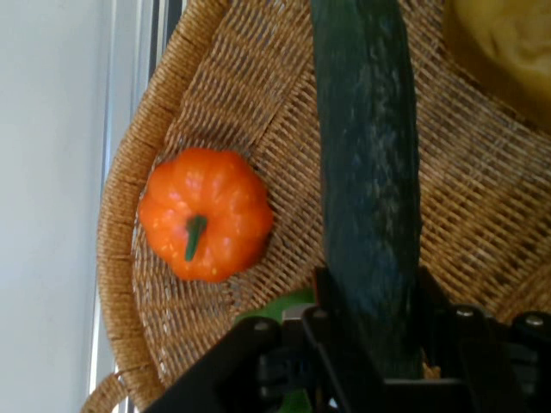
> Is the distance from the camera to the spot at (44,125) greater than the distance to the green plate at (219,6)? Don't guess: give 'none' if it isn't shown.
none
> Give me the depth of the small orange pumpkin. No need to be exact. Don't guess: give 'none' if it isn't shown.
Depth: 0.29 metres.
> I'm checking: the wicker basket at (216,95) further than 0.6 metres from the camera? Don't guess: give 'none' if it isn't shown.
No
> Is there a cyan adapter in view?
No
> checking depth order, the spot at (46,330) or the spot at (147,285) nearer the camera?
I'd say the spot at (147,285).
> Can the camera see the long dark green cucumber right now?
Yes
